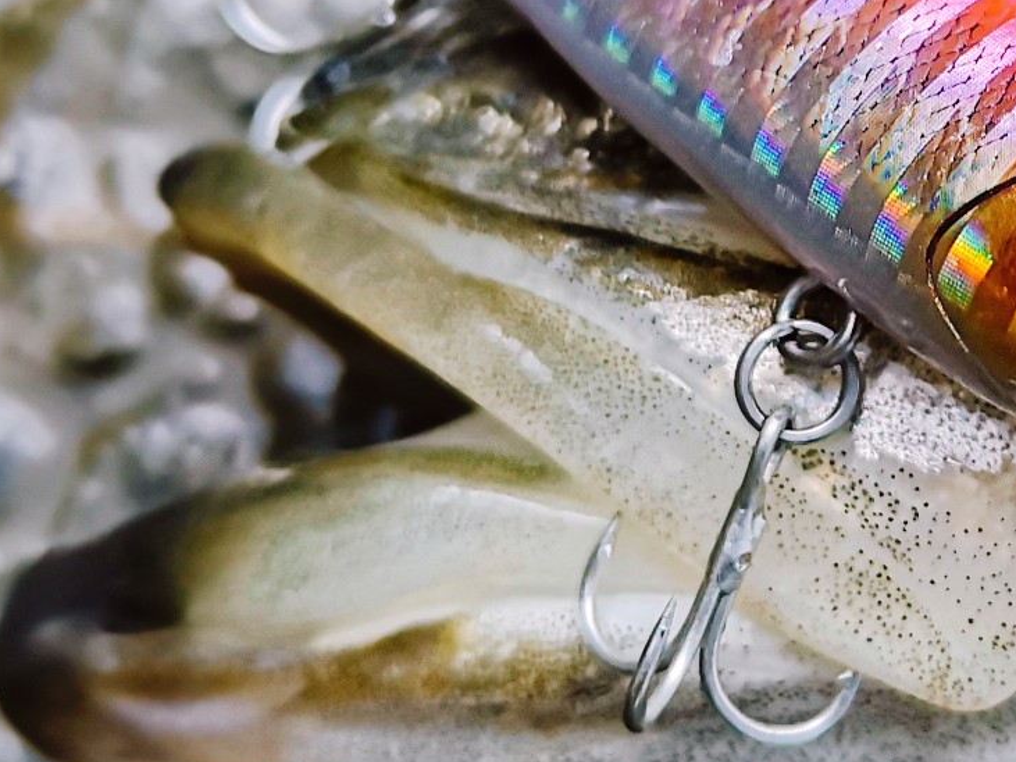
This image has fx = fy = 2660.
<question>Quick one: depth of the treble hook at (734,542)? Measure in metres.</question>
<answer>Roughly 0.14 m</answer>
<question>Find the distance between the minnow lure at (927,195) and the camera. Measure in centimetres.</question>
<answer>Roughly 13 cm</answer>
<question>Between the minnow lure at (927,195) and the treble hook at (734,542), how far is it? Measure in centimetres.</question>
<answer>Roughly 2 cm</answer>
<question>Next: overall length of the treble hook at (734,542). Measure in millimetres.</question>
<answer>Roughly 25 mm</answer>
